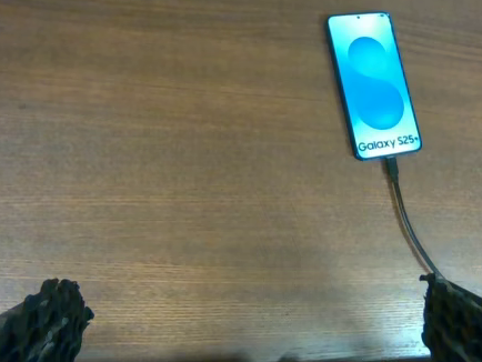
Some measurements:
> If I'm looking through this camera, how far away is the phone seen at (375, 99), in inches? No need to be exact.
The phone seen at (375, 99) sits about 15 in away.
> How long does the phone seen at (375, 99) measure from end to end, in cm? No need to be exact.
It comes to about 16 cm.
